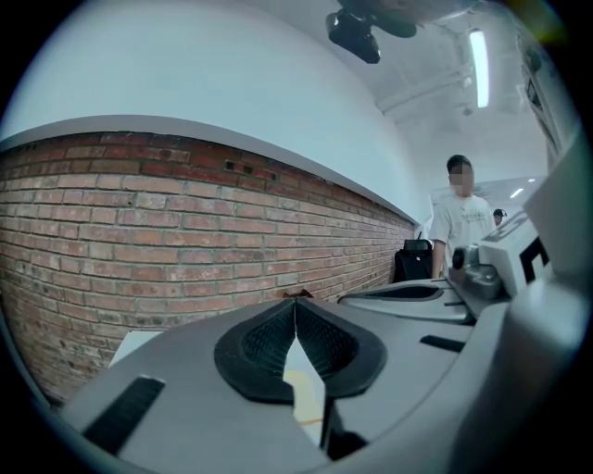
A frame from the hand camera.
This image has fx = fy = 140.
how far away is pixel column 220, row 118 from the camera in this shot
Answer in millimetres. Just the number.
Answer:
321
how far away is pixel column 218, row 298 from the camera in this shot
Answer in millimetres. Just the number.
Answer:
440
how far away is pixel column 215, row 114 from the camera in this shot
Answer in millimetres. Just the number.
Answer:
310
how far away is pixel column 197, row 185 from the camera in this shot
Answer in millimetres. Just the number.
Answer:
412
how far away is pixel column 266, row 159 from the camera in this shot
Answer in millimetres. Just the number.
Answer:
558
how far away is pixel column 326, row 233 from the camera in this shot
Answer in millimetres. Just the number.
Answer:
763
